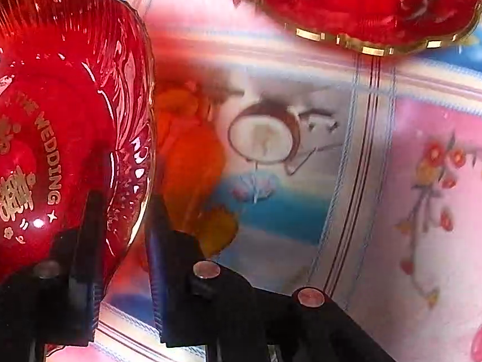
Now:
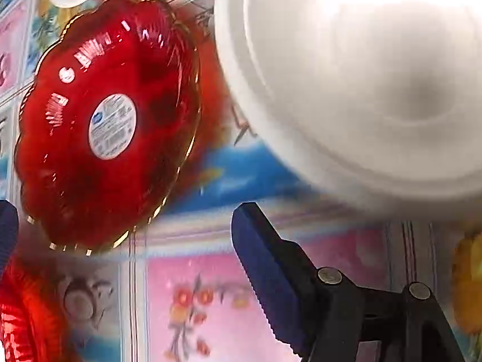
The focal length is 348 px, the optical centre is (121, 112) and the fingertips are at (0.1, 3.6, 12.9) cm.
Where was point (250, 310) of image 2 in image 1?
out of view
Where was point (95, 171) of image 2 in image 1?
out of view
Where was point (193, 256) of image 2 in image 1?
[449, 109]
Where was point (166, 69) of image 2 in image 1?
out of view
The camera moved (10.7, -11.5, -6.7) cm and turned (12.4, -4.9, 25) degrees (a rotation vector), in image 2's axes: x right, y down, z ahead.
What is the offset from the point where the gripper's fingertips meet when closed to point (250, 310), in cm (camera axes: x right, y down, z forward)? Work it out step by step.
Match in image 1: out of view, so can't triangulate
Depth by eye ≈ 13.0 cm
Right of the camera ≈ 5.8 cm
Down from the camera ≈ 8.9 cm
From the fingertips = (right, down, depth) − fingertips = (5.8, 8.9, 13.0) − (0.1, 3.6, 12.9) = (5.7, 5.3, 0.1) cm
Would closing now pinch that exact spot? no
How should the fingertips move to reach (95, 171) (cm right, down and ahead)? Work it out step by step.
Match in image 1: out of view, so can't triangulate
Depth by eye ≈ 21.8 cm
Right of the camera = (x − centre x) × depth / focal length = (95 − 121) × 21.8 / 348 = -1.6 cm
Down from the camera = (y − centre y) × depth / focal length = (171 − 112) × 21.8 / 348 = 3.7 cm
From the fingertips = (right, down, depth) − fingertips = (-1.6, 3.7, 21.8) − (0.1, 3.6, 12.9) = (-1.7, 0.1, 8.9) cm
Would closing now pinch that exact spot? no
